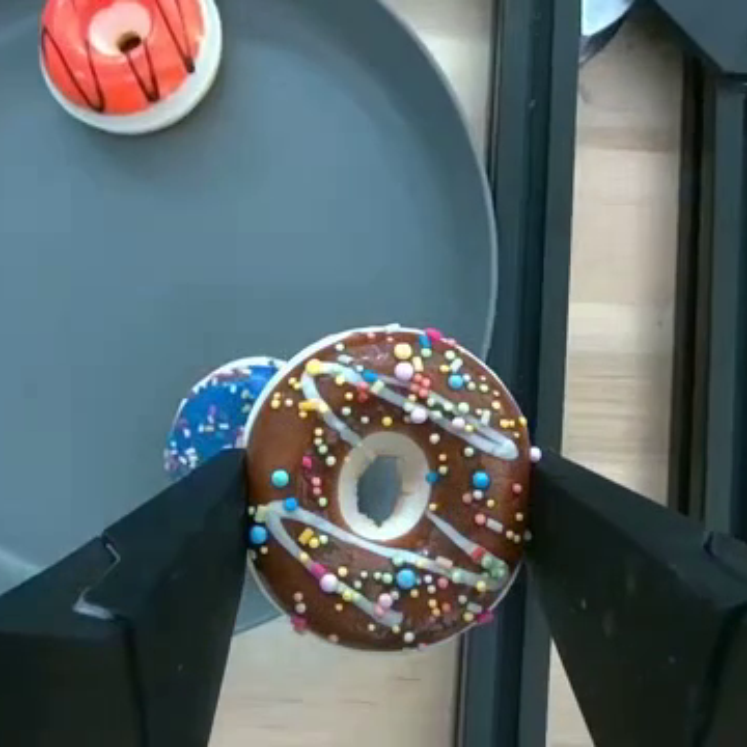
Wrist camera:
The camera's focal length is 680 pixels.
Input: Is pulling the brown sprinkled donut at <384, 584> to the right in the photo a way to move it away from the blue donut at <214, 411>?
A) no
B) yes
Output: B
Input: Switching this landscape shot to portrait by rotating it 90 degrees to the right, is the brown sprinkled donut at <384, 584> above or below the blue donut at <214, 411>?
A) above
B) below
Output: B
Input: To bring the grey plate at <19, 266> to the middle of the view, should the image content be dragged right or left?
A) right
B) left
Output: A
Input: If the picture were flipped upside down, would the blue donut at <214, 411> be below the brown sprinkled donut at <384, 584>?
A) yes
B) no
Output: A
